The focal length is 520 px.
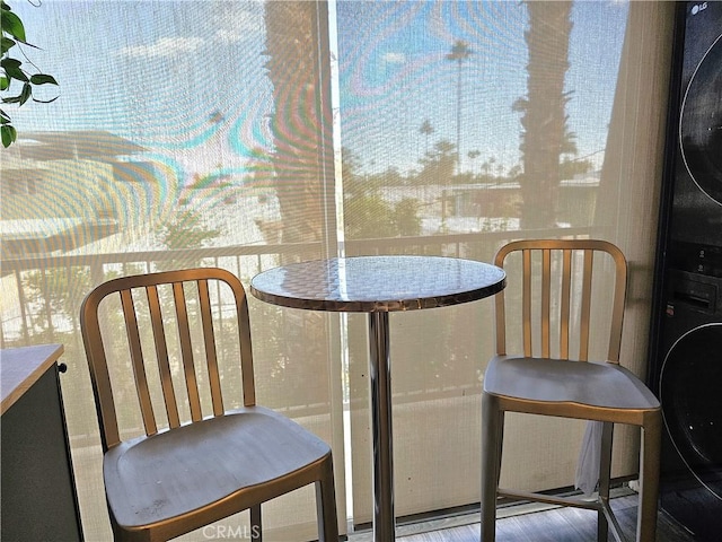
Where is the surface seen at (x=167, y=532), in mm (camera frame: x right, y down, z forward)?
(-374, 505, 1001)

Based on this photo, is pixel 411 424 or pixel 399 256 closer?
pixel 399 256

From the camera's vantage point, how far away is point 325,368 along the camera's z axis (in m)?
1.98

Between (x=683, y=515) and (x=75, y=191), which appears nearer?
(x=75, y=191)

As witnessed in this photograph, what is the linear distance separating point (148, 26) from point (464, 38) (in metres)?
1.09

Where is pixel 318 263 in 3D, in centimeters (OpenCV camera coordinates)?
(-14, -2, 167)

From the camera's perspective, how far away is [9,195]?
1622 millimetres

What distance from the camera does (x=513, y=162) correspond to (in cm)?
203

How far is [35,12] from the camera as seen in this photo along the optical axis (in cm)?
158

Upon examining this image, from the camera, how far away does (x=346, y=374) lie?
6.59ft

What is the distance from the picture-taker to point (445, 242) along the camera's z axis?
202 cm

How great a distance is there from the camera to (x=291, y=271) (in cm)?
154

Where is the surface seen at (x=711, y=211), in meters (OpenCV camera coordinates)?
(1.23, -0.21, 1.82)

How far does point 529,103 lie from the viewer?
200 cm

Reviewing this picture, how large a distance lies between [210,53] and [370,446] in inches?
61.0

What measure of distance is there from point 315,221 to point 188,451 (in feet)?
3.02

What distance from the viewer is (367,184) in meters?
1.91

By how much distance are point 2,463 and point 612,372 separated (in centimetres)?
162

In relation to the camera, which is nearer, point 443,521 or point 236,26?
point 236,26

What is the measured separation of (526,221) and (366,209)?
0.66 metres

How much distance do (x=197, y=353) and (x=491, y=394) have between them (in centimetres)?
102
